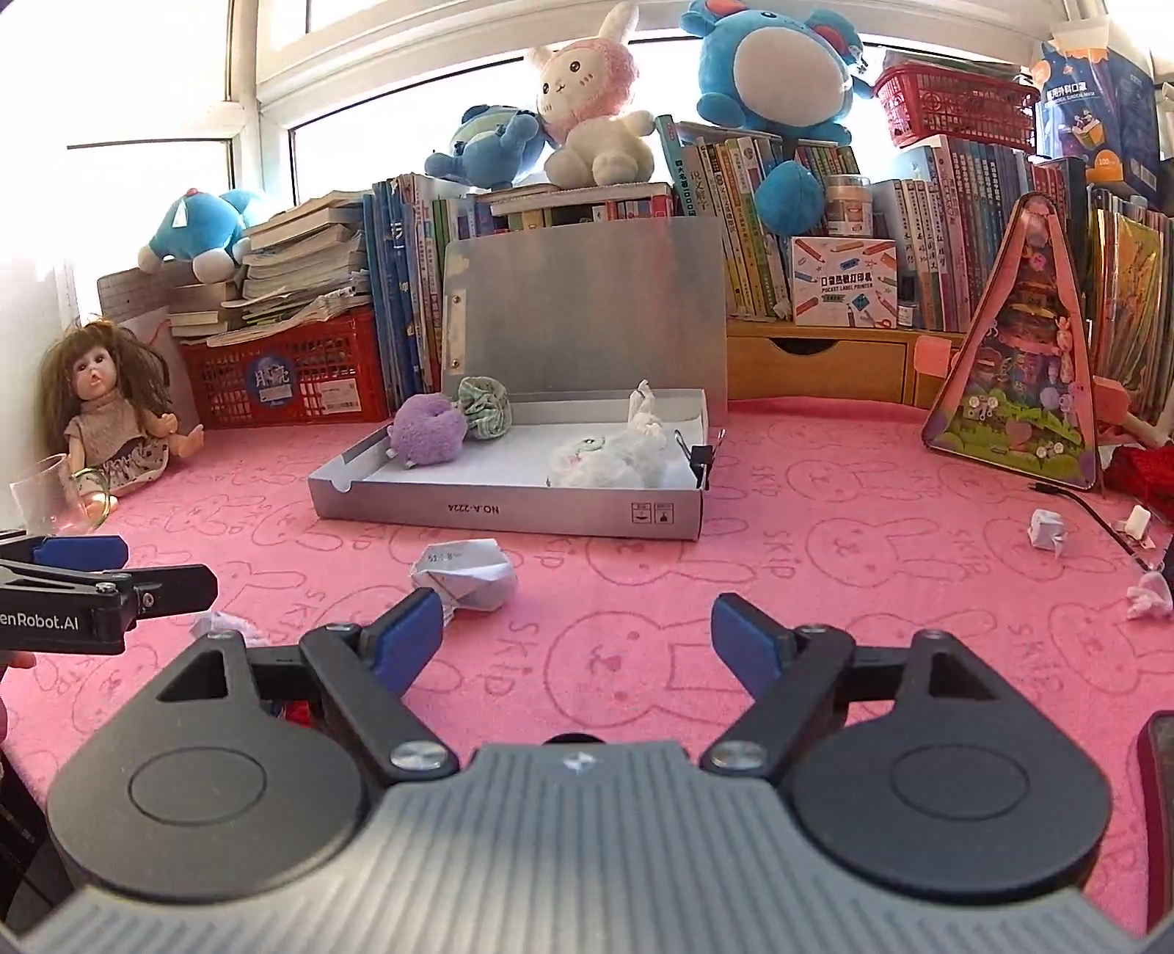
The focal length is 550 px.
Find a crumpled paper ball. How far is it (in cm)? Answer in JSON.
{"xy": [465, 569], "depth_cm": 28.1}
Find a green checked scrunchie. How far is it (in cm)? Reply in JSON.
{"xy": [483, 404], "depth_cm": 53.5}
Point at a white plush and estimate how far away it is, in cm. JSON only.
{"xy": [602, 459], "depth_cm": 37.8}
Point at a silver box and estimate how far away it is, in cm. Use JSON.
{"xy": [505, 514], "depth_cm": 36.3}
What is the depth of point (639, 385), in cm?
51.0
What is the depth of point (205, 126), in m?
0.652
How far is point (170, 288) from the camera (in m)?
0.654
